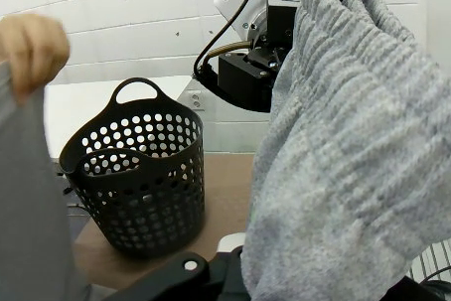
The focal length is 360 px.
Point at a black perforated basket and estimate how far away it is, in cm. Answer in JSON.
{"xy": [161, 207], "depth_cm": 51.4}
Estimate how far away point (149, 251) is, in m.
0.554
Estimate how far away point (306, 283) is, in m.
0.067
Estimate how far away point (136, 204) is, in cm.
49.0
